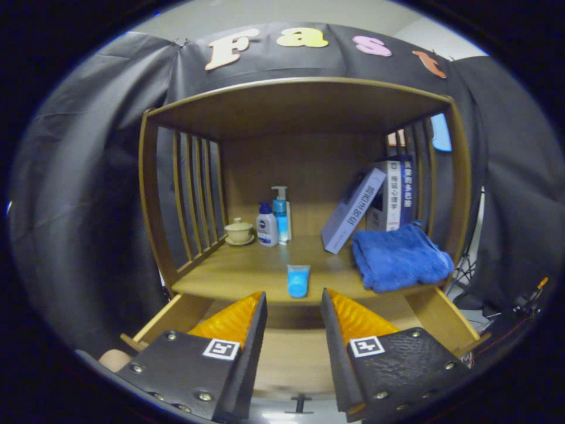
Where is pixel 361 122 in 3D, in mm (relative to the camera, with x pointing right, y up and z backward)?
(201, 276, -427)

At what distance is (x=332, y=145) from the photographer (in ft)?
1.881

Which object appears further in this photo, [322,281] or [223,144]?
[223,144]

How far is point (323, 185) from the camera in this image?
60.3cm

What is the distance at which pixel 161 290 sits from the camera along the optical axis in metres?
0.667

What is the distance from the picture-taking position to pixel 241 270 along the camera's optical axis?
0.406 metres

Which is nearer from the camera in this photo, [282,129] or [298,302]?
[298,302]

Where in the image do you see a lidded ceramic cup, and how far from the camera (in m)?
[238,231], 0.551 m

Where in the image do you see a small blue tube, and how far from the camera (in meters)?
(298,280), 0.288 meters

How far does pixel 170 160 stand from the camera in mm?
702

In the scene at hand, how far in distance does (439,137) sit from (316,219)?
2.288 ft

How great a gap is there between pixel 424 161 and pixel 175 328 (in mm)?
668

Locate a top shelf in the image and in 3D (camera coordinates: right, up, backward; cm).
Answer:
[296, 103], at (2.4, 25.0, -33.0)

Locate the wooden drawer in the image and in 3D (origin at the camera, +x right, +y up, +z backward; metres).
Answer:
(438,321), at (0.290, -0.235, -0.210)

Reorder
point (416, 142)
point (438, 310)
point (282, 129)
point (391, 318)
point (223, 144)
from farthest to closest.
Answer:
point (223, 144) > point (282, 129) > point (416, 142) > point (391, 318) > point (438, 310)

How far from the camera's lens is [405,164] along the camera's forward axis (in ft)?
1.240

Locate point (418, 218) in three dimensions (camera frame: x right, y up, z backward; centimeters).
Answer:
(31.6, -1.3, -36.8)

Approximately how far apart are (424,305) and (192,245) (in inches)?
22.06

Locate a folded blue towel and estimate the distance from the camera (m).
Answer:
(399, 257), 0.278 m

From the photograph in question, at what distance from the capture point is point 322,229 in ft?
1.991

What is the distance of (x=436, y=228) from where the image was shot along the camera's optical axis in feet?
2.174

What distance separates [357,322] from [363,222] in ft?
1.770
